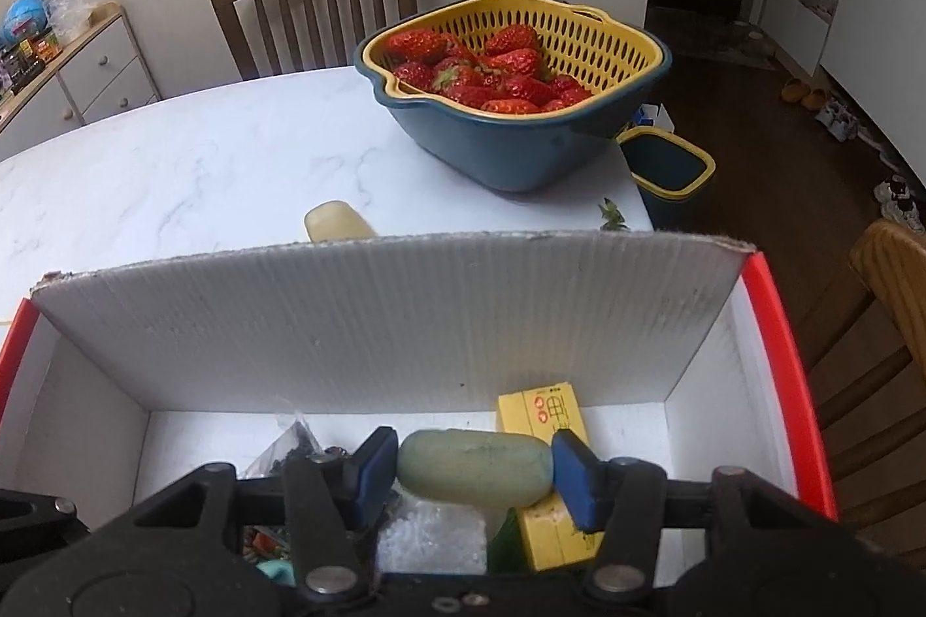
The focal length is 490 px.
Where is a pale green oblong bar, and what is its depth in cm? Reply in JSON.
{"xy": [475, 465], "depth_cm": 13.8}
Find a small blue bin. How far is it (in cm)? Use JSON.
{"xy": [671, 168], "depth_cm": 107.5}
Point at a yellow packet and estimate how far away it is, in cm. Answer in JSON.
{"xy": [536, 409], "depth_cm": 18.6}
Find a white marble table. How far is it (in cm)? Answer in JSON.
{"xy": [160, 174], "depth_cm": 35.2}
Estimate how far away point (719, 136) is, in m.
1.552
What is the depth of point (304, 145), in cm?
34.8
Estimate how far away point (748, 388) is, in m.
0.131
